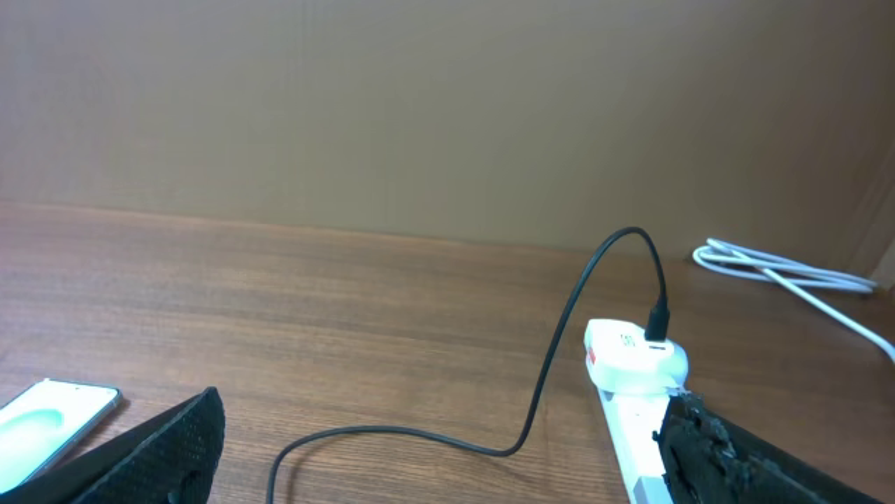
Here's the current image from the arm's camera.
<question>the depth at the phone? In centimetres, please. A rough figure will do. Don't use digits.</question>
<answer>Thirty-one centimetres.</answer>
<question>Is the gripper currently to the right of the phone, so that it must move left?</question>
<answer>Yes.</answer>
